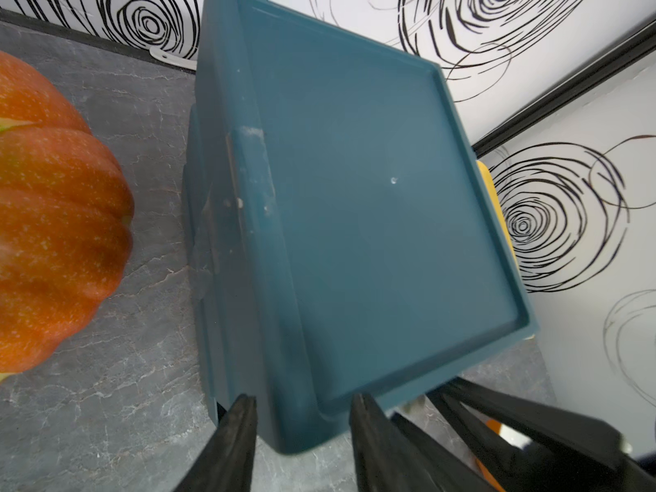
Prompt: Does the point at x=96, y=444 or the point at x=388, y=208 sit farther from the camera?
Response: The point at x=96, y=444.

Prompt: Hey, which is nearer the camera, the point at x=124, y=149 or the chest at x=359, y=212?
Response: The chest at x=359, y=212.

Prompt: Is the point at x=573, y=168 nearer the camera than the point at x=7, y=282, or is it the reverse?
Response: The point at x=7, y=282.

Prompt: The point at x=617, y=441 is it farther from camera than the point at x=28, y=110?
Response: No.

